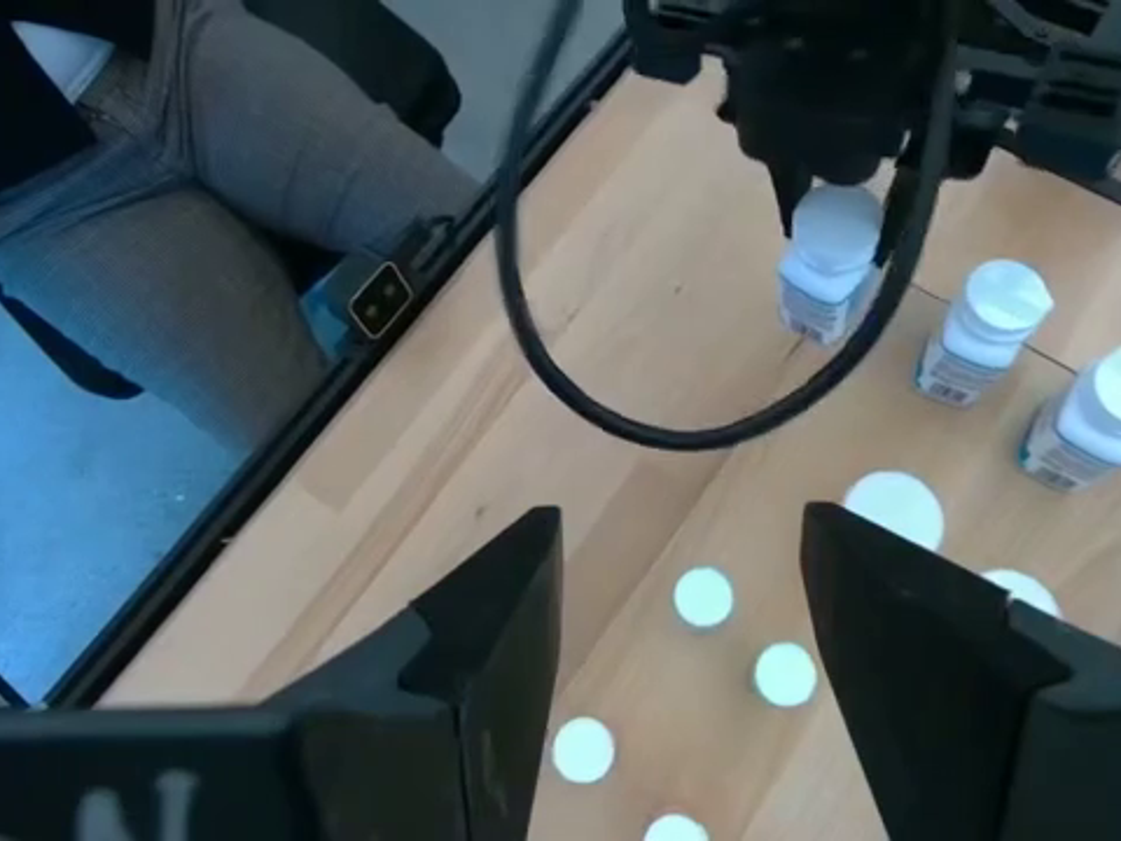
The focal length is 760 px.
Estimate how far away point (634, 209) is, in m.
0.550
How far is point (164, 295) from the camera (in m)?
0.592
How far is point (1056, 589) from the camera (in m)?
0.388
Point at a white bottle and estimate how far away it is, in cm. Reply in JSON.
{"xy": [998, 314], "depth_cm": 35.4}
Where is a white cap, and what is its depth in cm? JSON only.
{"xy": [888, 498], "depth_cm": 34.6}
